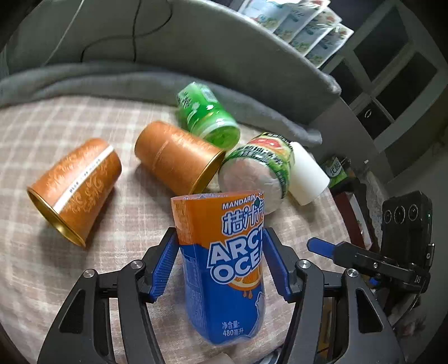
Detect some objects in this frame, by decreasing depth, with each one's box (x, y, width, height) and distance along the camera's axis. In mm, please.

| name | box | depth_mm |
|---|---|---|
| white cylinder | [289, 142, 41, 63] | 255 |
| green plastic bottle | [177, 82, 63, 68] | 216 |
| round container with green label | [218, 132, 76, 82] | 168 |
| orange paper cup | [134, 121, 91, 74] | 150 |

